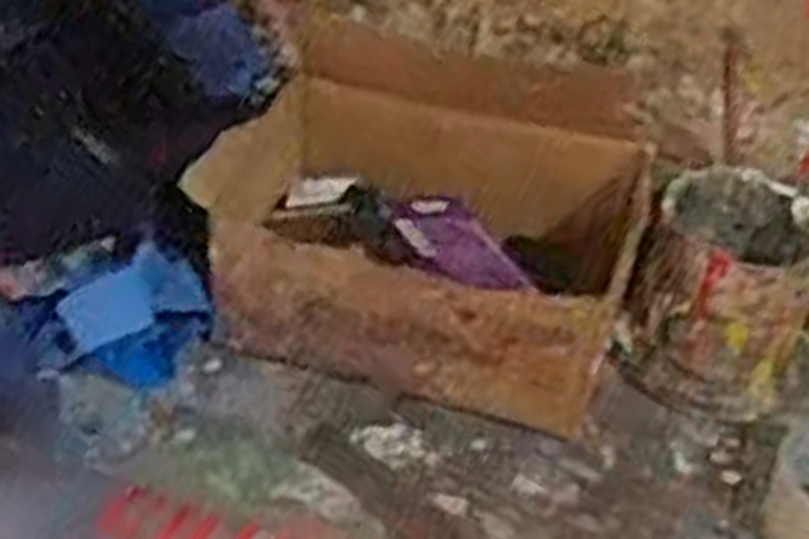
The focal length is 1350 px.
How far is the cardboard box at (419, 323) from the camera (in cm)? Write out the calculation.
Endpoints: (186, 174), (625, 291)
Actual size ≈ 25.0 cm
Size in pixels = √((625 - 186)² + (291 - 174)²) = 454 px
Depth = focal length × actual size / size in pixels = 1350 × 25.0 / 454 = 74.3 cm
